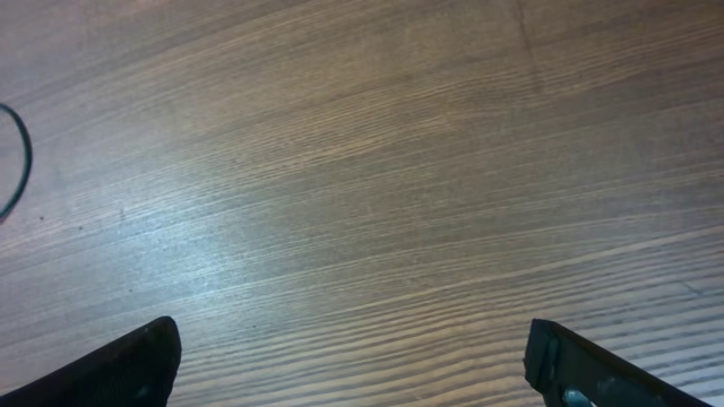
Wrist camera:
Tell me how far into the scene the spot at (x=115, y=381) sits, measured from the camera. A rough figure will do. Write numbers in words.
Seventy millimetres
Which is further into the scene, the spot at (x=16, y=231) or the spot at (x=546, y=193)?
The spot at (x=16, y=231)
Is the spot at (x=634, y=36) farther from the camera than the spot at (x=121, y=267), or is it the other way around?
The spot at (x=121, y=267)
Report the point-to-point distance between the spot at (x=684, y=179) and the spot at (x=546, y=193). A rough figure will do. Write numbers in words.
Ninety-four millimetres
Tell me how far into the scene the spot at (x=527, y=199) sits, measured from the camera. A rough figure will do. Write numbers in words.
Two hundred seventy-five millimetres
Camera distance of the spot at (x=684, y=179)? A rough figure will do. Write numbers in words.
Two hundred fifty-nine millimetres
